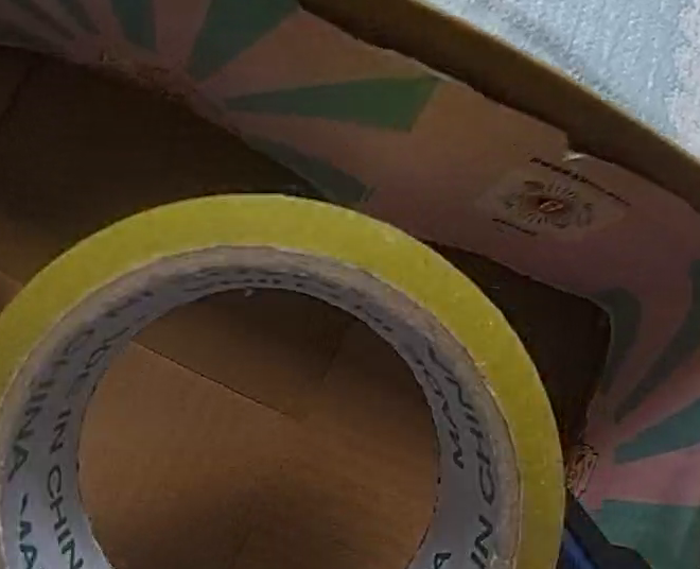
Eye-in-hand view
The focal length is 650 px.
**Give the depth of the point at [98, 115] relative to the camera. Answer in millimeters. Roughly is fine. Use a full sentence.**
Looking through the camera, the point at [98, 115] is about 193 mm away.

**I need to know which of the point at [508, 556] and the point at [588, 14] is farther from the camera. Use a full sentence.**
Ranking the point at [508, 556] and the point at [588, 14] by depth, the farther comes out as the point at [588, 14].

**Tell me if the point at [257, 75] is nearer to the camera than 100 mm.**
No

**what is distance of the point at [492, 22] to the camera
Answer in millimeters. Roughly is fine. Use a full sentence.**
In camera coordinates, the point at [492, 22] has a depth of 215 mm.

**Please compare the point at [609, 551] and the point at [695, 453] and say which is nearer to the camera. Use a full sentence.**
For the point at [609, 551] versus the point at [695, 453], closer to the camera is the point at [609, 551].

